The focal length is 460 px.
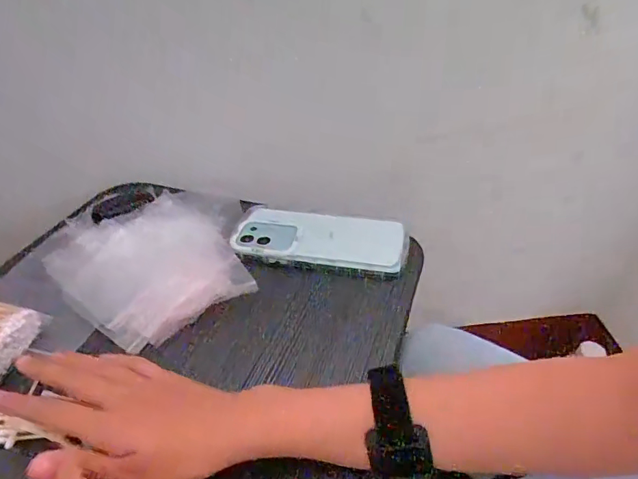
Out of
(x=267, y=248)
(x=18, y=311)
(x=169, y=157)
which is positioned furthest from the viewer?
(x=169, y=157)

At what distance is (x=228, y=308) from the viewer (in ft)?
1.24

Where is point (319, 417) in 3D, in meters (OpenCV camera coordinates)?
(0.000, 0.105, 0.270)

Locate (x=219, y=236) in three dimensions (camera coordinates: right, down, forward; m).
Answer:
(-0.097, -0.003, 0.445)

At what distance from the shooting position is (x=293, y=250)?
1.402 ft

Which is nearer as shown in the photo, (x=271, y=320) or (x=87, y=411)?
(x=87, y=411)

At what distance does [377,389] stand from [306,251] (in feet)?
0.57

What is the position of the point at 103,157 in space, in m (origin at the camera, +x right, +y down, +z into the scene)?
(-0.253, -0.096, 0.535)

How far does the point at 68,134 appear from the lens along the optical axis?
514mm

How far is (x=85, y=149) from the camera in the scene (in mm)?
529

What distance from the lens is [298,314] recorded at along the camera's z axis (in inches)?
14.82

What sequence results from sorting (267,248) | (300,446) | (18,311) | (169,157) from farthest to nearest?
(169,157), (267,248), (18,311), (300,446)

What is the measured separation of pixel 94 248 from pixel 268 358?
7.90 inches

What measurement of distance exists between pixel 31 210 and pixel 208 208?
0.27 m

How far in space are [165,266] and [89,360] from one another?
4.22 inches

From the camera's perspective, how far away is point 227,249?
1.405 ft

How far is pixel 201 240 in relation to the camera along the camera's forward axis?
436 mm

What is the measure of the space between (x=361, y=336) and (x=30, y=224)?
1.568 feet

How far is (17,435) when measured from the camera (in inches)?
11.76

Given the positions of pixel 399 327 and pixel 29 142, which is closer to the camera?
pixel 399 327

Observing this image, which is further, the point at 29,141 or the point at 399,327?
the point at 29,141

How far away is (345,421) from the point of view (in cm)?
26.7

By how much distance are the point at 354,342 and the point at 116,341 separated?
18.5 centimetres
